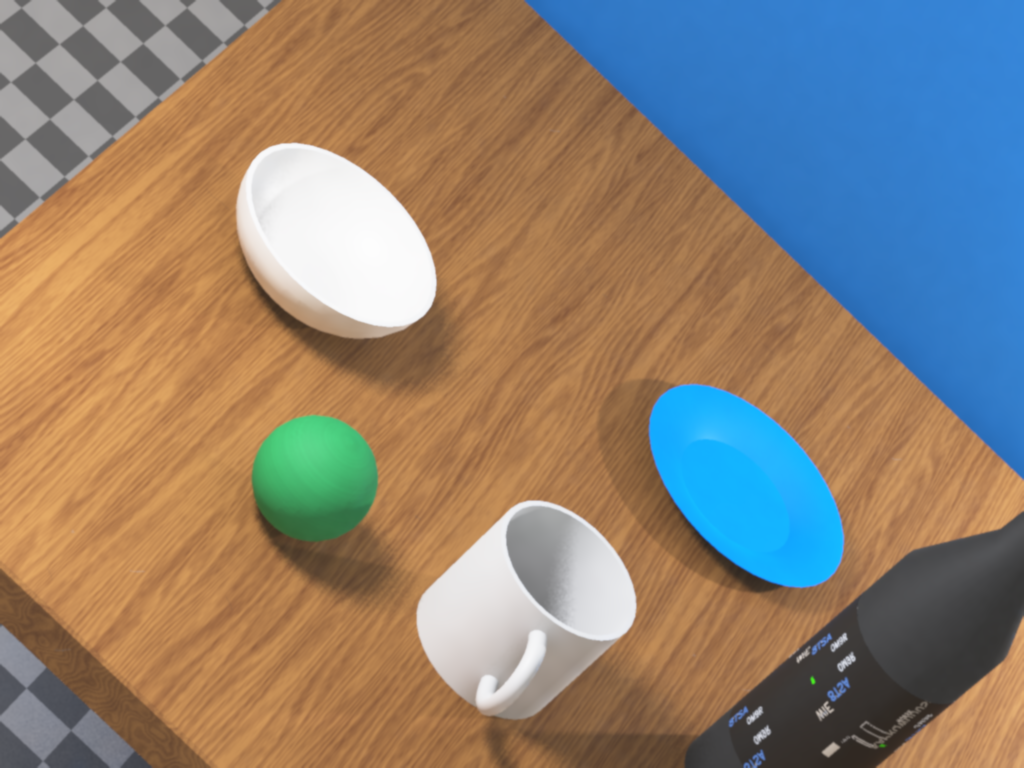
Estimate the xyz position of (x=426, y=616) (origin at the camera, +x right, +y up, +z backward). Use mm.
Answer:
(-46, -124, -2172)

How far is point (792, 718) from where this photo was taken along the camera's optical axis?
2.185 m

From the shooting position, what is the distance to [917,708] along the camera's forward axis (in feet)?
7.075

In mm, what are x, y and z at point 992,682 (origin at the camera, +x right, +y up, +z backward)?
(294, -183, -2486)

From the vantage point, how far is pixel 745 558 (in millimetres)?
2382

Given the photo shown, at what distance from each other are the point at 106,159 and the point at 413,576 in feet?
0.960

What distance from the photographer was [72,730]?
118.72 inches

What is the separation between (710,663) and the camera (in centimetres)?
231.9

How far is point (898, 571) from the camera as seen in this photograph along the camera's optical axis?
84.56 inches

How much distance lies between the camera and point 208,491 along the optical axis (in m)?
2.138

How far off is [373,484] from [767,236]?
58.4 centimetres

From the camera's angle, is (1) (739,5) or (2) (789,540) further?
(1) (739,5)

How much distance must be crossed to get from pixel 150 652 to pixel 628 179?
0.661 m

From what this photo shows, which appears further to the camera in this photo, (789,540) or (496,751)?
(789,540)

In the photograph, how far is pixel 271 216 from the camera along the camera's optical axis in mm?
2309

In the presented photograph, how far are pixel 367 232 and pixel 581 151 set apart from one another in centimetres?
27.3

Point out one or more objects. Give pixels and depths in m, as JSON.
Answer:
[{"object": "ball", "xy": [314, 478], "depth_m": 2.111}, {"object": "mug", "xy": [526, 610], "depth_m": 2.123}]

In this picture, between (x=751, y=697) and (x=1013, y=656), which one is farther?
(x=1013, y=656)
